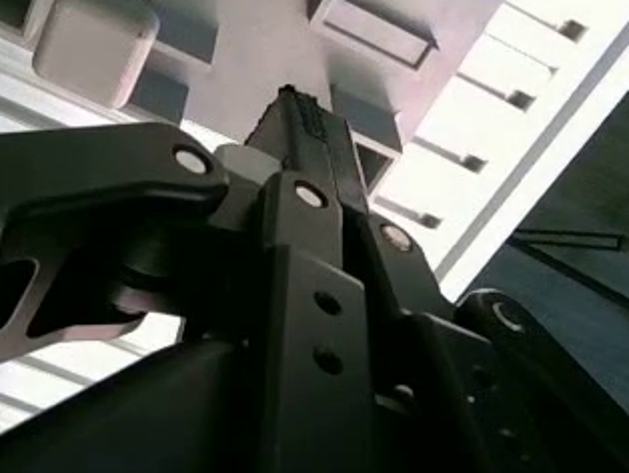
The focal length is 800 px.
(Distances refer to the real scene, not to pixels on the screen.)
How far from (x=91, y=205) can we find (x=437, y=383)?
0.048 m

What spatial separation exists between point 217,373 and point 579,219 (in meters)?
1.391

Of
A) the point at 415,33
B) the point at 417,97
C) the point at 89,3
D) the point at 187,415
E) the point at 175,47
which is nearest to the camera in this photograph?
the point at 187,415

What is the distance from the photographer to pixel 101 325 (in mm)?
111

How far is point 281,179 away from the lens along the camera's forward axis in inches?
4.88

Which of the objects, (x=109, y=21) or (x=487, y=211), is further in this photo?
(x=487, y=211)

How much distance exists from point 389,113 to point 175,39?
0.368 feet

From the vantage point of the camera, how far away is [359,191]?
0.142m

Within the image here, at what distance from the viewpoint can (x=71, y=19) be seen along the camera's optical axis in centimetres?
20.8

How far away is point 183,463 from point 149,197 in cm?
4.2

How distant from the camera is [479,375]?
0.329 ft

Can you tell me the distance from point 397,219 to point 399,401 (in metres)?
0.331

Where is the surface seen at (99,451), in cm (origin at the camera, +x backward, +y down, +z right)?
(-7.1, 1.9, -1.9)

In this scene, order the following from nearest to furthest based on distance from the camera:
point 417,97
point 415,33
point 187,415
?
point 187,415 < point 415,33 < point 417,97

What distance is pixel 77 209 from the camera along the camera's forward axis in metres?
0.098

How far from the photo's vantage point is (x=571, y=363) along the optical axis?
123 millimetres

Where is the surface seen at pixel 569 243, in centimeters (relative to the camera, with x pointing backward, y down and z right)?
(-136.3, 1.0, 42.3)

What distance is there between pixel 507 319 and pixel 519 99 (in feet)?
0.941

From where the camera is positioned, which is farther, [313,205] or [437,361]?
[313,205]

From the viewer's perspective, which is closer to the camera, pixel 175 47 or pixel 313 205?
pixel 313 205

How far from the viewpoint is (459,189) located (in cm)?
41.8

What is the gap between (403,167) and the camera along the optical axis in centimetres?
40.9

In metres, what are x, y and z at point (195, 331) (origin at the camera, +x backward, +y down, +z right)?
(-0.114, 0.014, -0.017)
